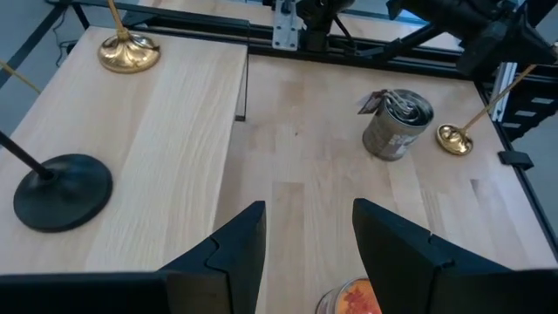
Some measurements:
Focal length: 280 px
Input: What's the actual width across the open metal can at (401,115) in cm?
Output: 6.9 cm.
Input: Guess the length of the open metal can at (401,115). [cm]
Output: 11.2 cm.
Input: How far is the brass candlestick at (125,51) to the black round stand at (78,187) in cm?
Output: 16.7 cm.
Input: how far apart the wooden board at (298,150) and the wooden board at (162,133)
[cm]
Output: 23.5 cm.
